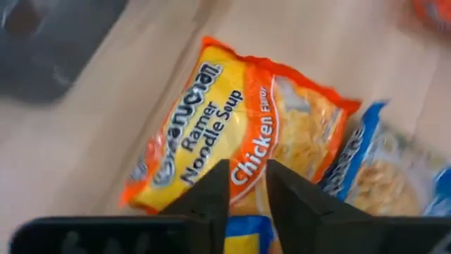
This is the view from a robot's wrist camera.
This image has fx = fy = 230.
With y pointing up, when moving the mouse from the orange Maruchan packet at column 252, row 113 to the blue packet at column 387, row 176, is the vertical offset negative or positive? Negative
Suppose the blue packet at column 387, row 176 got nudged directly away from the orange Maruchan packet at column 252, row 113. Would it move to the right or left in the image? Right
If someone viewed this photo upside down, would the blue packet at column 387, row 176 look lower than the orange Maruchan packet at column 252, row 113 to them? No
